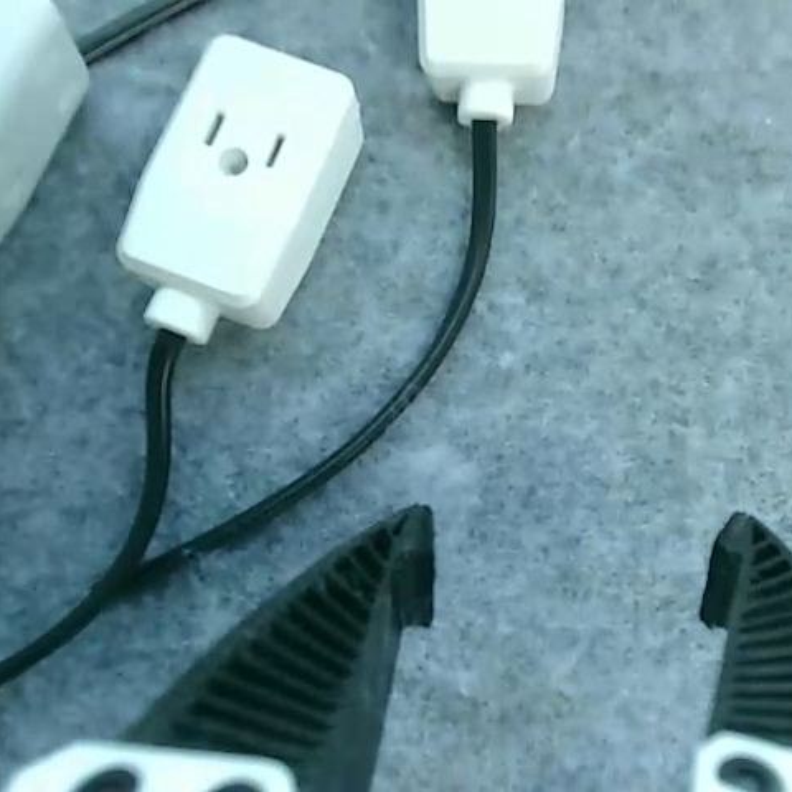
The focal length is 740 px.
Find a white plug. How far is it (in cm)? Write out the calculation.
Pixel: (249, 165)
Opposite edges: (175, 332), (298, 60)
Span in the image = sqrt((298 - 175)**2 + (332 - 60)**2) = 299 px
True span ~ 5.9 cm
Distance from the camera = focal length * true span / span in the image = 740 * 5.9 / 299 = 14.6 cm
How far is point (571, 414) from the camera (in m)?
0.156
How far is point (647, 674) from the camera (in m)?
0.147
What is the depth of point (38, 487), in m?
0.140
